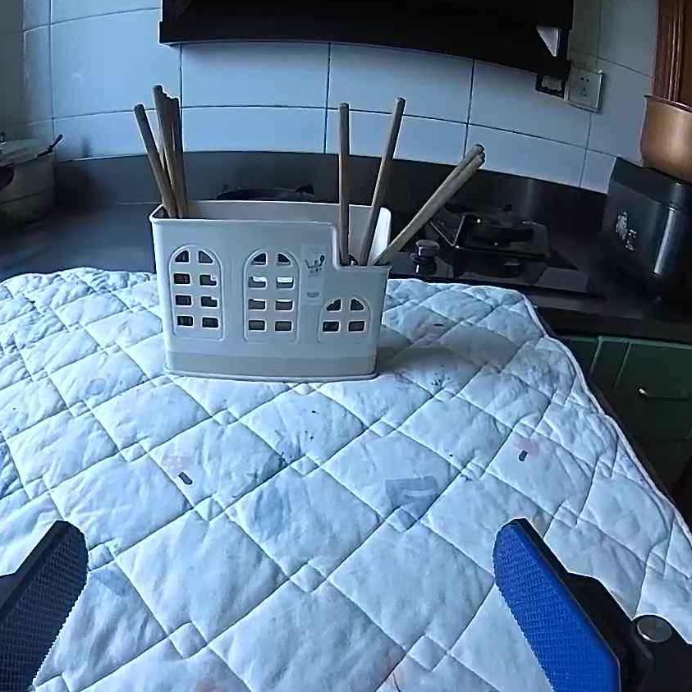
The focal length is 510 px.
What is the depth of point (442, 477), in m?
0.35
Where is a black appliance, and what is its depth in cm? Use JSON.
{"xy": [678, 238], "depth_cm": 67.6}
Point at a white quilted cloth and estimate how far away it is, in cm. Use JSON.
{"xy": [290, 583], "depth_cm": 27.1}
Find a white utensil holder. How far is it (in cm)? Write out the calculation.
Position in the image: (258, 301)
Edge pixels: (160, 290), (384, 290)
Apparent span = 384 − 160 = 224 px
Physical span ≈ 18.6 cm
Distance = focal length × physical span ÷ apparent span = 510 × 18.6 ÷ 224 = 42.3 cm
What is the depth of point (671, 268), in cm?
70.8
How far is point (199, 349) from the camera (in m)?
0.44
